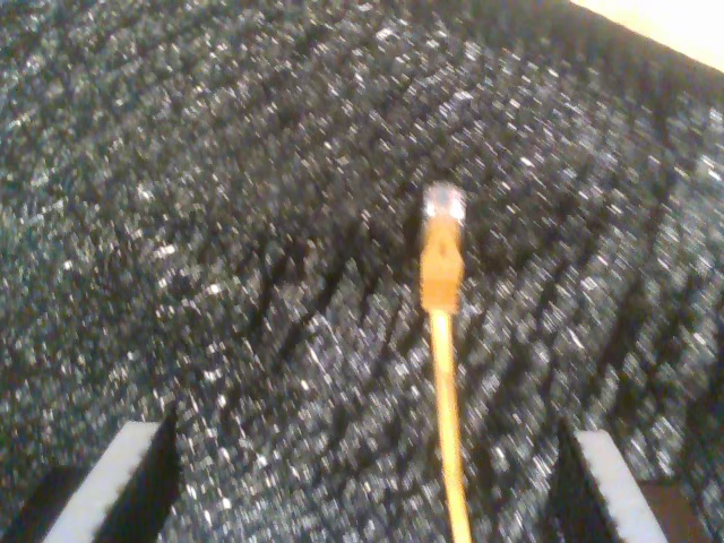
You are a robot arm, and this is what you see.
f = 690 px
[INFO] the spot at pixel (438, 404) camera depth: 0.240 m
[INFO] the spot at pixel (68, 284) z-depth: 0.225 m
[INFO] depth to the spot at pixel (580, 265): 0.224 m
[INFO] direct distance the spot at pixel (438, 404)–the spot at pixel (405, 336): 0.028 m
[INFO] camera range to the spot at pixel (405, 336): 0.232 m
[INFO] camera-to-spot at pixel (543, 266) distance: 0.224 m
